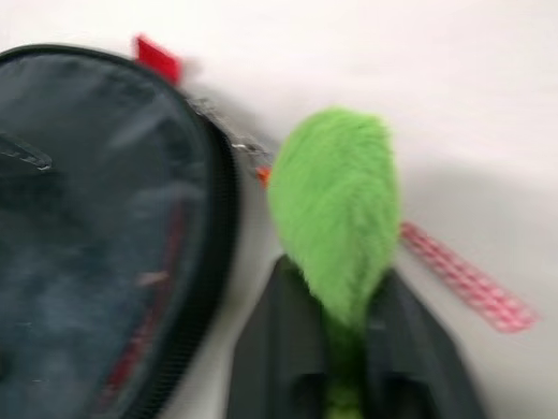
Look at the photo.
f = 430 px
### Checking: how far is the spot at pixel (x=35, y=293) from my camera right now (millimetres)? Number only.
136

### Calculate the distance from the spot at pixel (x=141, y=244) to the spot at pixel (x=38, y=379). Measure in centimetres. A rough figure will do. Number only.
5

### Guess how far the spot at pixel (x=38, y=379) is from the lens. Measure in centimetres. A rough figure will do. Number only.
12

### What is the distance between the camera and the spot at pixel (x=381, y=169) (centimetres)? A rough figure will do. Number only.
7

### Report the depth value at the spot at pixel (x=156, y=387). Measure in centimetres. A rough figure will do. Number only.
11

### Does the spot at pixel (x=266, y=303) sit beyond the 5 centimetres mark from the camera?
yes

